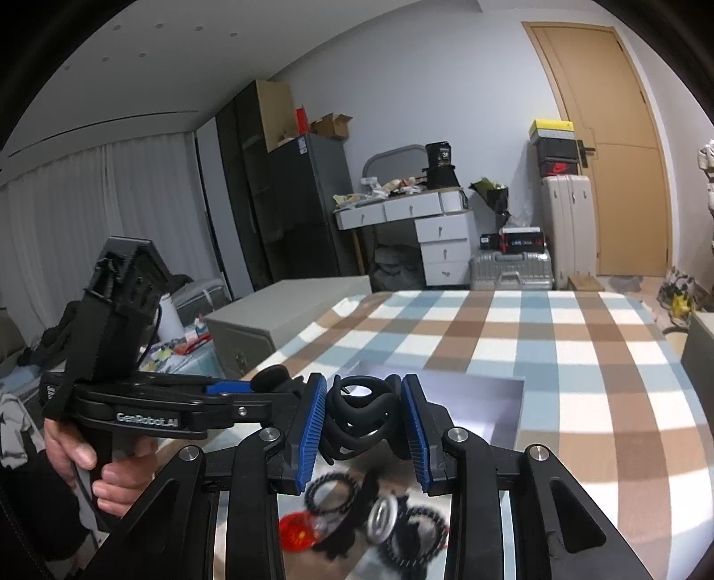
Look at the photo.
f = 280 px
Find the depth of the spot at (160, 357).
83.7 cm

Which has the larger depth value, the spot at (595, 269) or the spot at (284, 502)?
the spot at (595, 269)

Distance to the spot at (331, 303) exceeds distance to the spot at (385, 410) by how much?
55.2 cm

